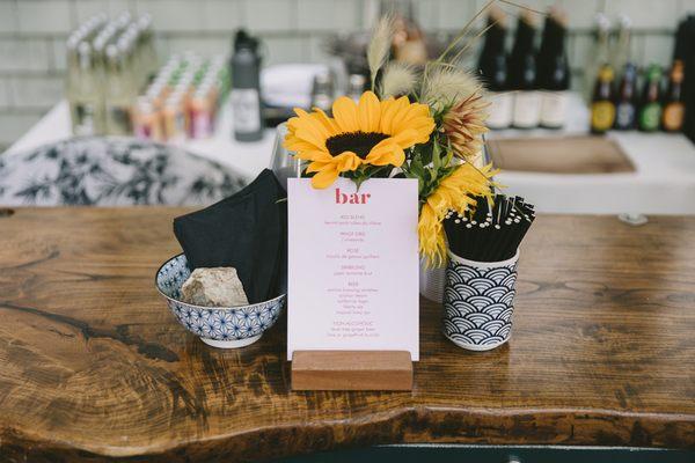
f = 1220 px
For a two-finger grasp, how wide is the folded black napkin at (242,236)? Answer in meters.
0.12

What's the actual width across the flower arrangement at (403,136)? Answer in meters.
0.20

I'm curious how wide the menu card at (352,266) is. Answer in meters.
0.13

Give me the longest visible dimension of the wooden menu card holder at (351,370). Answer in meters.
0.12

Tell me how far into the scene the flower arrangement at (403,136) sits, measured from the camera. Answer in meters.
1.15

Actual length of the blue and white patterned bowl at (216,316), please. Answer in meters.
0.12

